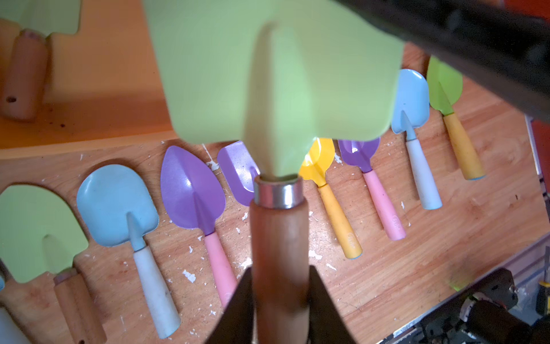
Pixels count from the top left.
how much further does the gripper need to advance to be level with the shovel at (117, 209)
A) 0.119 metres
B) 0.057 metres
A) 0.119 metres
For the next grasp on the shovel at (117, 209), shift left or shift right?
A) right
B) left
B) left
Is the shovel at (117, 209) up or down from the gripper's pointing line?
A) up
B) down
B) down
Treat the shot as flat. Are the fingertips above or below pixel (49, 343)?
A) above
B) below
A) above
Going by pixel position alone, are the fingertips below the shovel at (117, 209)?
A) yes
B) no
A) yes
